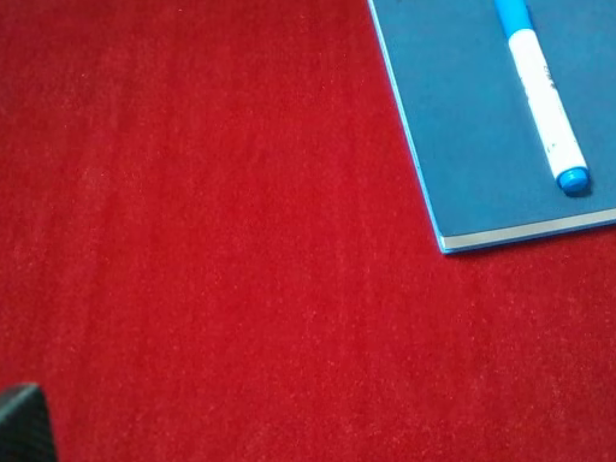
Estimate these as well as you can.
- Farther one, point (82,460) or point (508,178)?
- Point (508,178).
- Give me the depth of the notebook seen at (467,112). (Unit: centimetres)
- ~41.2 cm.
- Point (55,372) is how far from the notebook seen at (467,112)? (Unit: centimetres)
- ~26.0 cm.
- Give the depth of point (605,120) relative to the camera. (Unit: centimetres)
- ~40.1 cm.
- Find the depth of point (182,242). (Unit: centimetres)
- ~40.3 cm.
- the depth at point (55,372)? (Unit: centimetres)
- ~37.0 cm.
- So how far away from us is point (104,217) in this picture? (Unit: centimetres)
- ~41.6 cm.
